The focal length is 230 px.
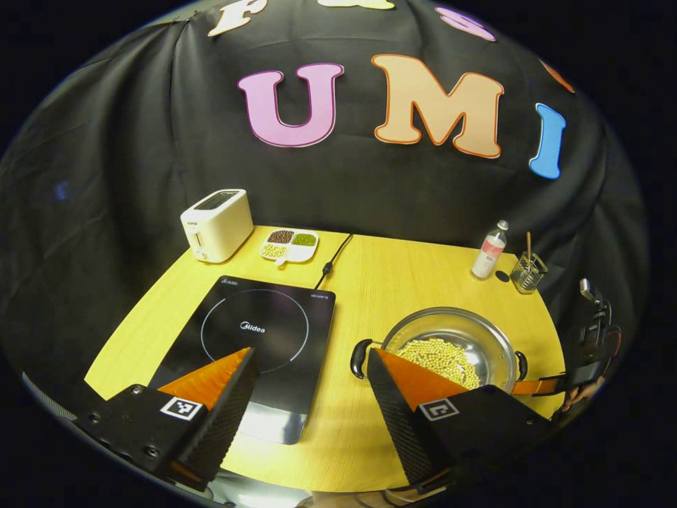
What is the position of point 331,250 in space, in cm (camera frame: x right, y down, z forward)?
(-2.1, -1.0, 64.2)

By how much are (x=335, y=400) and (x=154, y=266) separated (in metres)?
0.834

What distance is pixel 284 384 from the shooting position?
0.267 m

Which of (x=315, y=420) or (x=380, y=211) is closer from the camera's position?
(x=315, y=420)

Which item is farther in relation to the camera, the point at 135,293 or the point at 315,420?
the point at 135,293

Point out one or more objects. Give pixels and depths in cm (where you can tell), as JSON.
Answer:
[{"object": "black induction cooktop", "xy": [257, 321], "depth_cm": 36.1}, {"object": "white toaster", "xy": [216, 224], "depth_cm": 49.4}, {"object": "wooden table", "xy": [398, 275], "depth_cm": 57.3}, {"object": "small bottle", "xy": [488, 250], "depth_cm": 52.2}, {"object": "wire basket", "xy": [527, 274]}]

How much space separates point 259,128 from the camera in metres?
0.515

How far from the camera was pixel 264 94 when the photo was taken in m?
0.447

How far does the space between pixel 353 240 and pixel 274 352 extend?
46.7 cm

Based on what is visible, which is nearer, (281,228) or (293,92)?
(293,92)

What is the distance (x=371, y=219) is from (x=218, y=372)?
62.4cm

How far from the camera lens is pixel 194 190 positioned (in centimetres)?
64.2

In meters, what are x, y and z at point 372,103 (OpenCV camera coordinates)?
(0.100, -0.432, 0.446)

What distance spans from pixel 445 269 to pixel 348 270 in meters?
0.289

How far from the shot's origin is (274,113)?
48.6cm

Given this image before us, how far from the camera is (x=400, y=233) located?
0.682 metres

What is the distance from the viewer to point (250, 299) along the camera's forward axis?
1.320 feet

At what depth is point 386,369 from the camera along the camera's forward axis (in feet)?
0.391
